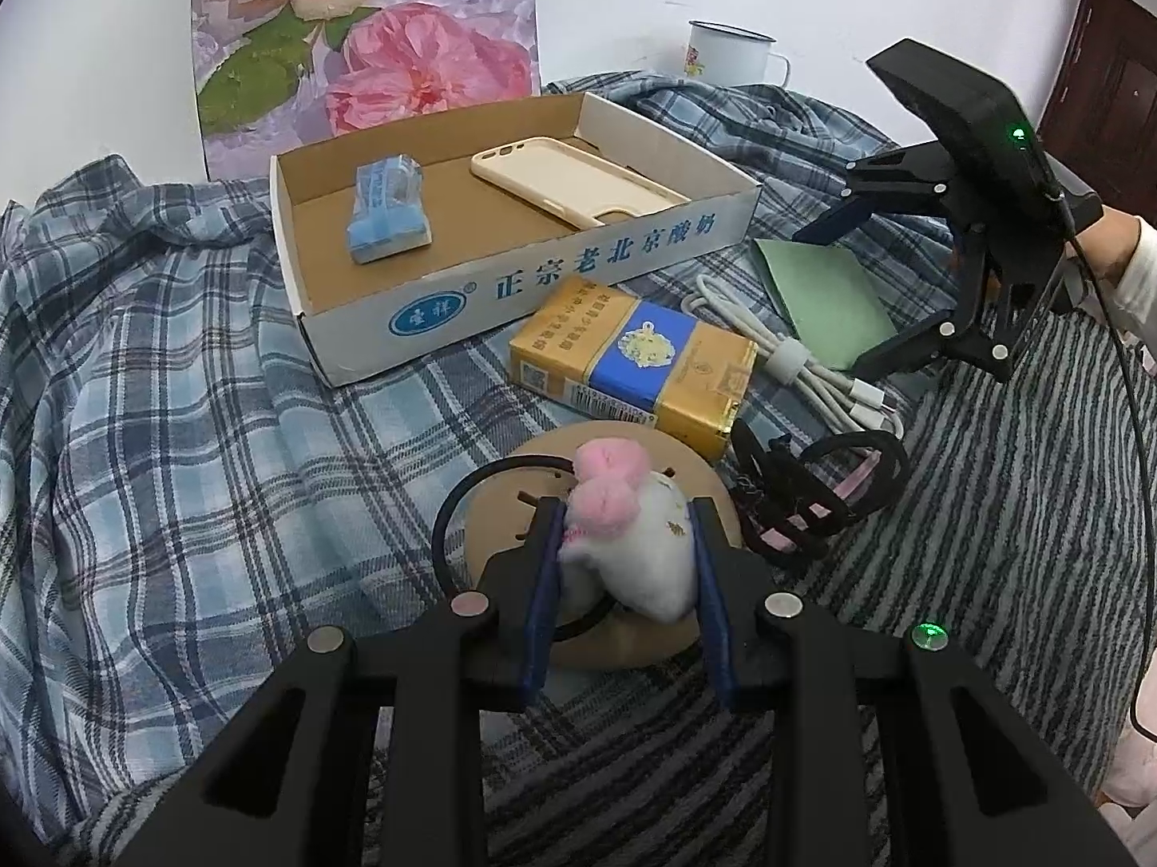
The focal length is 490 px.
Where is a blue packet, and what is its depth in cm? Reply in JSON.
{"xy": [388, 222], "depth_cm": 21.0}
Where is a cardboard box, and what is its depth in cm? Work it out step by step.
Pixel: (601, 352)
Endpoints: (526, 324), (741, 402)
Span in pixels = √((741 - 526)² + (402 - 324)²) = 229 px
Actual span ≈ 8.4 cm
Depth = focal length · actual span / span in pixels = 490 · 8.4 / 229 = 18.0 cm
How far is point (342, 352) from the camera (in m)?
0.158
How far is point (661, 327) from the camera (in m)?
0.192
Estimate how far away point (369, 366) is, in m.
0.170
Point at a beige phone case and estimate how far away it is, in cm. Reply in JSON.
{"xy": [552, 176], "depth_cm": 30.1}
